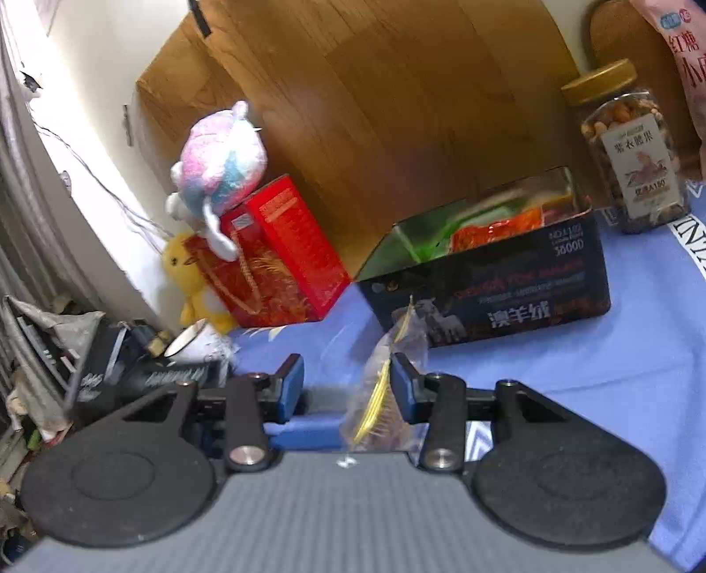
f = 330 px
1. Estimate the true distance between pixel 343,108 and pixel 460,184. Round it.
Approx. 0.18 m.
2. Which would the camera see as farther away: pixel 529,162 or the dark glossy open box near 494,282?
Pixel 529,162.
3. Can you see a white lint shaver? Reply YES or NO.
NO.
